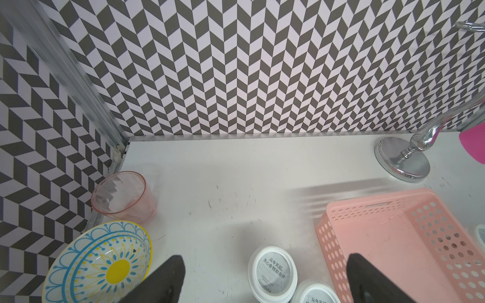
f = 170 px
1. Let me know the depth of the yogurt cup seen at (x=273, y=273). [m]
0.25 m.
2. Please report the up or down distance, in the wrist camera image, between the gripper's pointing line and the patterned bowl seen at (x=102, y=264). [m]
Down by 0.17 m.
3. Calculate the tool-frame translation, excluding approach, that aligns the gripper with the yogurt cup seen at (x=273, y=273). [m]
Right by 0.03 m; down by 0.16 m.
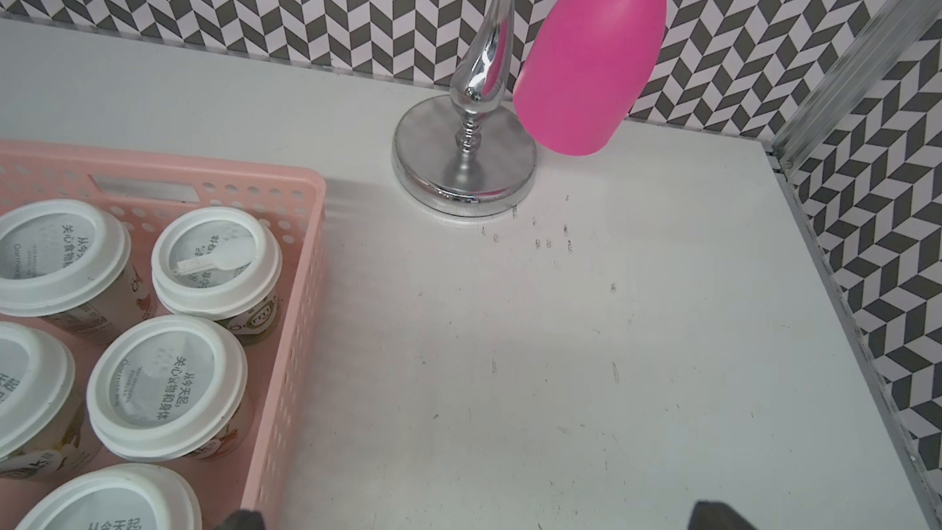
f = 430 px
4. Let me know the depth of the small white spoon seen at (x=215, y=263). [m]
0.27 m.
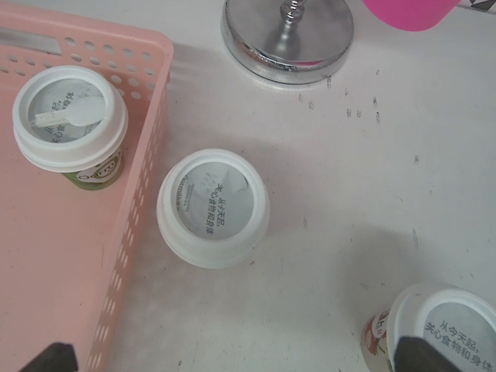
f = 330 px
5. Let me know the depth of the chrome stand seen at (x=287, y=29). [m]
0.36 m.
